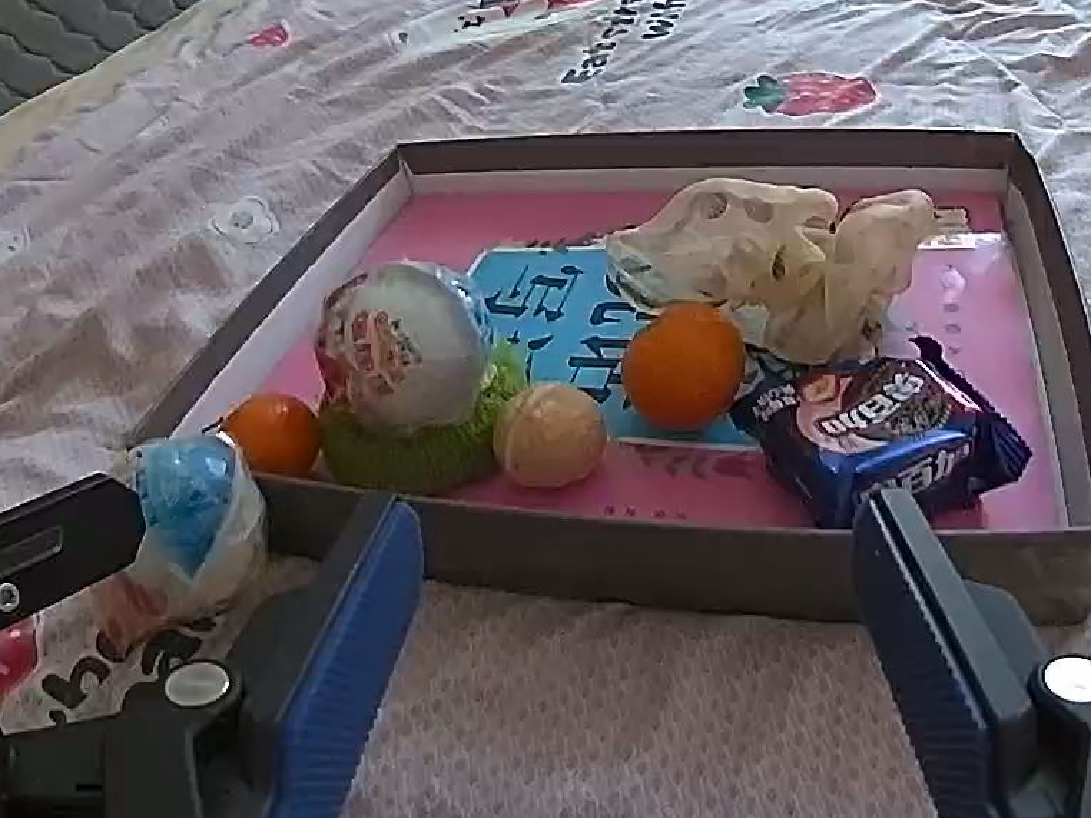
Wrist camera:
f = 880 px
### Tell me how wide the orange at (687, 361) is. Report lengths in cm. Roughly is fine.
4 cm

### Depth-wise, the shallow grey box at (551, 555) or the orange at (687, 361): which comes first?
The shallow grey box

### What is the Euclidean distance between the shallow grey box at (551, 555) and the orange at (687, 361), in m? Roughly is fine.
0.07 m

